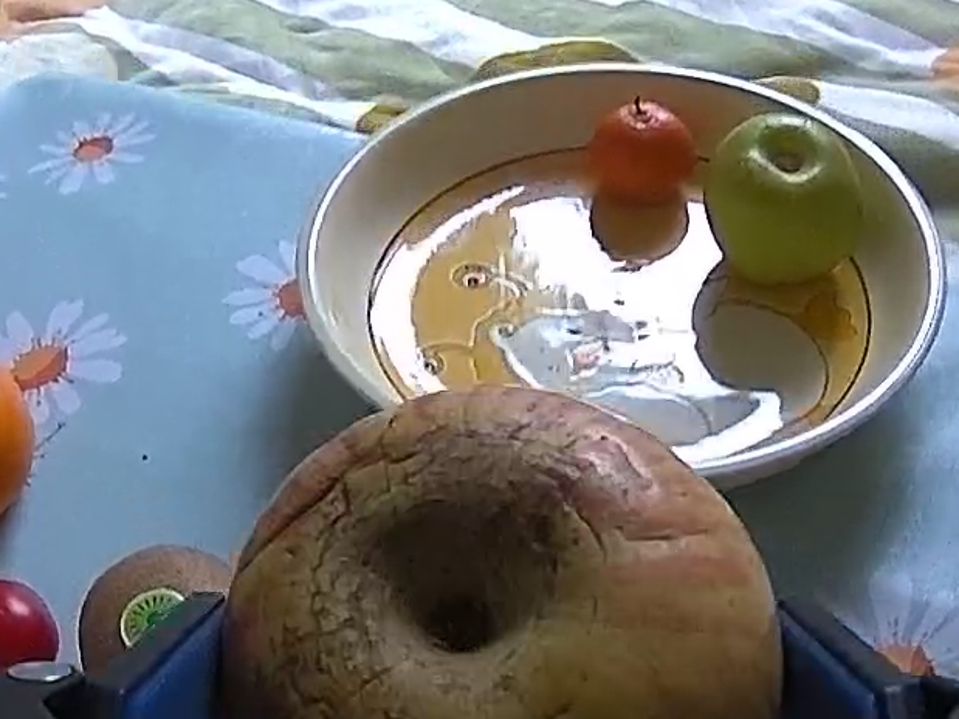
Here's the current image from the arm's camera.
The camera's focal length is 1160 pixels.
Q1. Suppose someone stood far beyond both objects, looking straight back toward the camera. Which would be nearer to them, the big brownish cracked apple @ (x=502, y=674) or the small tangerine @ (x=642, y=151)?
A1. the small tangerine

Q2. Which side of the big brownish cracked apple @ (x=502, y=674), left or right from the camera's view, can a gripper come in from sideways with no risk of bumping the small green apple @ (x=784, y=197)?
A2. left

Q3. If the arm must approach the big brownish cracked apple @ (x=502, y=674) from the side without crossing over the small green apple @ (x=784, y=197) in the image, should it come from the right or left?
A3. left

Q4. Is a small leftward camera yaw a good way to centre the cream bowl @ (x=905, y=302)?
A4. no

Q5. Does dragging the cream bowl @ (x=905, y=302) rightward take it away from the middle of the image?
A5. yes

